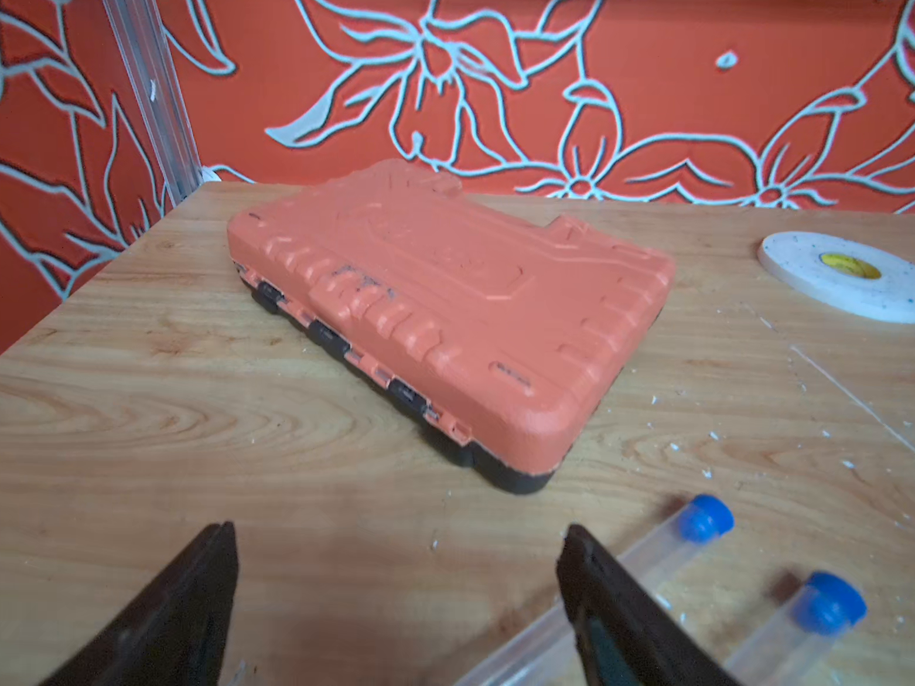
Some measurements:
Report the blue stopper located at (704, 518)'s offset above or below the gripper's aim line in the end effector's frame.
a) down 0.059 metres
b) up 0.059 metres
a
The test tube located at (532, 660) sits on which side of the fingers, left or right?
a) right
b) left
a
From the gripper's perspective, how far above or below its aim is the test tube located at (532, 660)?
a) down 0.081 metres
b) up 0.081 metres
a
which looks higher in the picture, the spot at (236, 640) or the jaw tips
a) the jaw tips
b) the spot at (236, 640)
a
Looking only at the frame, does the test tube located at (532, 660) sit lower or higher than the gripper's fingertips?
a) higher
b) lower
b
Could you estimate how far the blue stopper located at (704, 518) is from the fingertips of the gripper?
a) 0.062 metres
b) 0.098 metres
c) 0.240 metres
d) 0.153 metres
d
